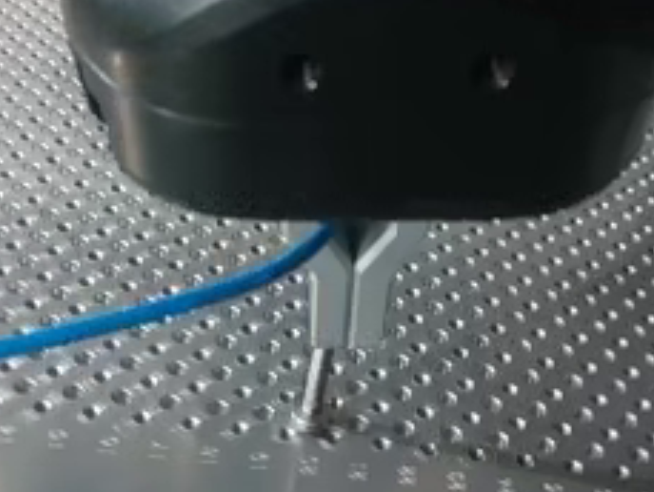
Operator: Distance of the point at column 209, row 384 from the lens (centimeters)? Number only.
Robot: 36.8
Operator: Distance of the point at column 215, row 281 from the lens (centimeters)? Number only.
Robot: 42.0
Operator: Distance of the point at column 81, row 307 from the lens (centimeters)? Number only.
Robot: 39.4
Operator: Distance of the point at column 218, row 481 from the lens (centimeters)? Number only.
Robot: 32.9
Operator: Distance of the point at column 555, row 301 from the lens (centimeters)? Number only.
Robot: 44.8
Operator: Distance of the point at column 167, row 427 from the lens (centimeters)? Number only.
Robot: 34.7
